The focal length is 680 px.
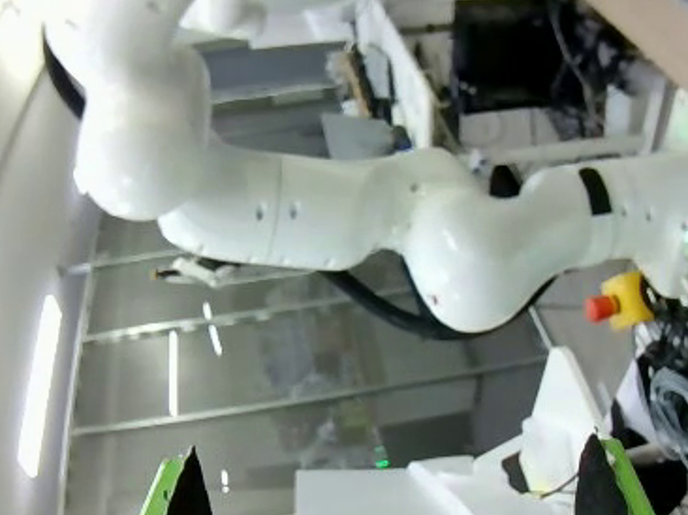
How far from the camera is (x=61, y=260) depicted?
3585 millimetres

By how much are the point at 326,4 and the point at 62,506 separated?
237.0 centimetres

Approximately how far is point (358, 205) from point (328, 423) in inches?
101.71

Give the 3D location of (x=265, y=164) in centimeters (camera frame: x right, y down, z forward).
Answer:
(-7.1, -8.5, 62.5)

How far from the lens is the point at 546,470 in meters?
1.052

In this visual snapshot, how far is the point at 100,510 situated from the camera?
2747 mm

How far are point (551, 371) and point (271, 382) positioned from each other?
2.295 m

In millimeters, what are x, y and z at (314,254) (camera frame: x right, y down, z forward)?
(-28, -3, 657)

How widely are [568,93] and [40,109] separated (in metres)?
2.697

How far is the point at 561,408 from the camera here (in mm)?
1066

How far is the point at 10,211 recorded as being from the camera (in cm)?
299.0

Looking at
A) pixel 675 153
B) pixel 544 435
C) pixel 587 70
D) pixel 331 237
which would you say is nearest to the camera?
pixel 331 237

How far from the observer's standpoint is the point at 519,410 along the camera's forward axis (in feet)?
10.307

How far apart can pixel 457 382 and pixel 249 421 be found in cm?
101.0

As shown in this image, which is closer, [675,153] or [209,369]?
[675,153]

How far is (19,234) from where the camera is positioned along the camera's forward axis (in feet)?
10.140

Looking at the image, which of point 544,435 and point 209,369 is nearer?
point 544,435

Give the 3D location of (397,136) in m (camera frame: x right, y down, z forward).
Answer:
(0.176, -0.400, 2.251)

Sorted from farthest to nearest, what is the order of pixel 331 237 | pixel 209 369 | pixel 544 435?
pixel 209 369
pixel 544 435
pixel 331 237

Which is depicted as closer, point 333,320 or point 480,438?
point 480,438

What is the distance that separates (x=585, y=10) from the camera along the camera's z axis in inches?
92.27

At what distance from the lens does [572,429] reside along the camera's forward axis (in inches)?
40.34

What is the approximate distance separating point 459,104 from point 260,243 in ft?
7.152
